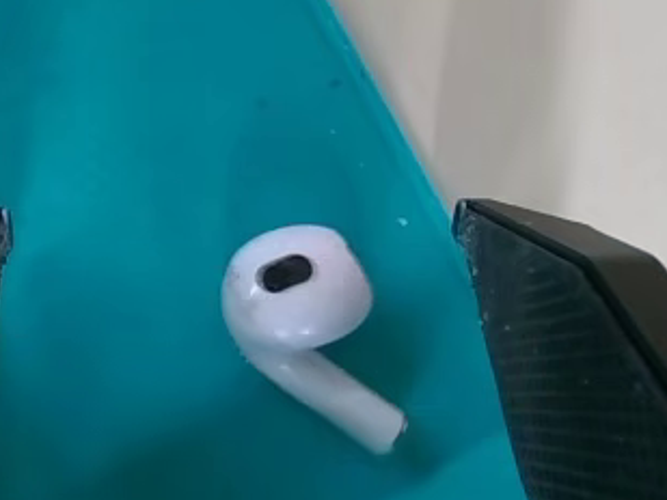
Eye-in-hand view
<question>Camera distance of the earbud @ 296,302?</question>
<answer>The z-distance from the camera to the earbud @ 296,302 is 4.6 in.</answer>
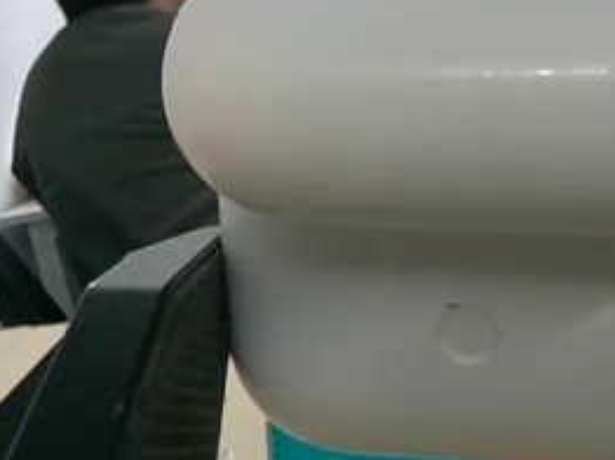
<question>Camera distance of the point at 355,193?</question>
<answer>The z-distance from the camera to the point at 355,193 is 3.1 in.</answer>
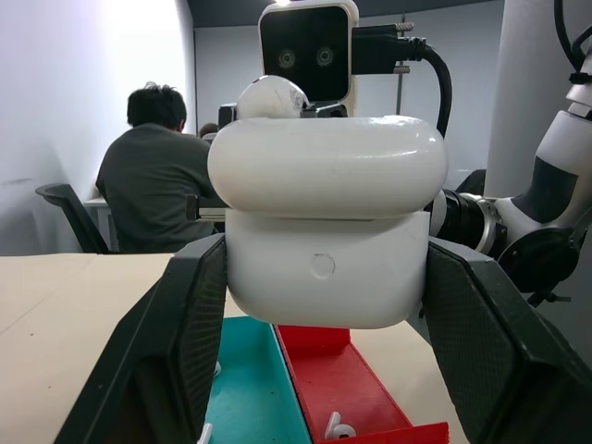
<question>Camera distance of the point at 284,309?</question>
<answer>The z-distance from the camera to the point at 284,309 is 3.6 in.</answer>
